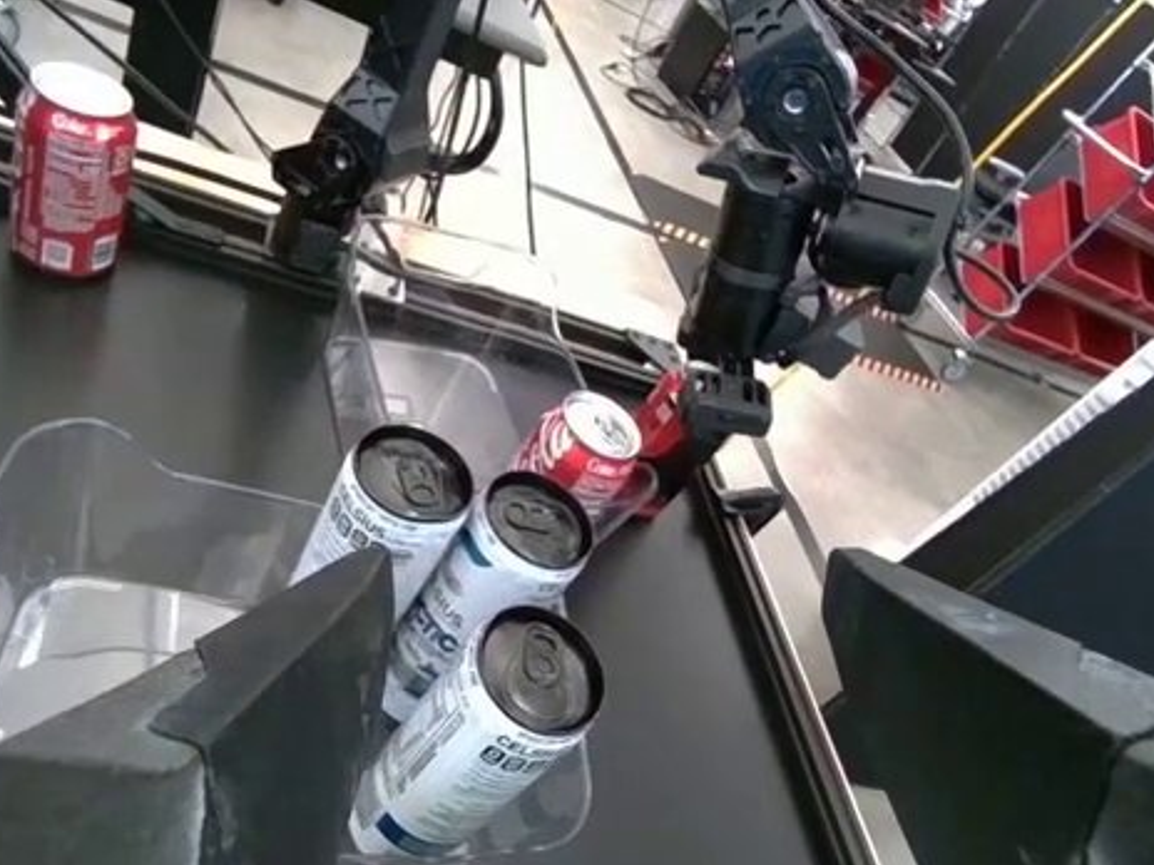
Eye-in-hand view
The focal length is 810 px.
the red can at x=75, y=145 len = 13.0 cm
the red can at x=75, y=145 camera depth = 47.5 cm
